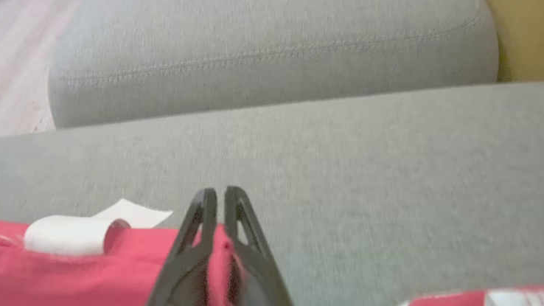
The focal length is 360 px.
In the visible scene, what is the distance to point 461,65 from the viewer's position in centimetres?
42.6

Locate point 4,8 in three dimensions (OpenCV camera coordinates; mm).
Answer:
(-1152, -634, 1429)

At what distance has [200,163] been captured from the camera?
252 mm

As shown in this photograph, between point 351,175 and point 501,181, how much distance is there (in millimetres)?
82

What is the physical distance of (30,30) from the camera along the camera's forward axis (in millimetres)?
1254

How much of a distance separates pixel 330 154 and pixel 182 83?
23.1cm

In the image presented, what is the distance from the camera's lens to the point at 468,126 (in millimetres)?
267

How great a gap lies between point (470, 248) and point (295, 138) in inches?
4.91

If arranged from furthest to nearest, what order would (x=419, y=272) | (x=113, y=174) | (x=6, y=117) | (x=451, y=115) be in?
1. (x=6, y=117)
2. (x=451, y=115)
3. (x=113, y=174)
4. (x=419, y=272)

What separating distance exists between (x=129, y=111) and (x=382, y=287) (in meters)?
0.351

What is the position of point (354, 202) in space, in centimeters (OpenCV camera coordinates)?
(4.7, 2.9, 21.7)

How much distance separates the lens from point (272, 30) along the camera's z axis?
1.352 feet

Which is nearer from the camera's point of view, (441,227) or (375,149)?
(441,227)

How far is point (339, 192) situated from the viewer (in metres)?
0.223

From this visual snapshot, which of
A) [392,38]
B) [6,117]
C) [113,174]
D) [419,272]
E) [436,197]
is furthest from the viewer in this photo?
[6,117]

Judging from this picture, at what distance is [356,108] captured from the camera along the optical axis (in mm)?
299

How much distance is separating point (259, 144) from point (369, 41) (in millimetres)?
211

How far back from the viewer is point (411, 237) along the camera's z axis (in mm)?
200

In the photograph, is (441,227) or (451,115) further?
(451,115)

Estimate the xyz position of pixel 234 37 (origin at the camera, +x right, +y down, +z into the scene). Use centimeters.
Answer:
(-4.3, -12.9, 41.2)

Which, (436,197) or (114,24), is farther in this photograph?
(114,24)

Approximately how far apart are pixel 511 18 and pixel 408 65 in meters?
0.134

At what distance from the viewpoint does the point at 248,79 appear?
1.354ft
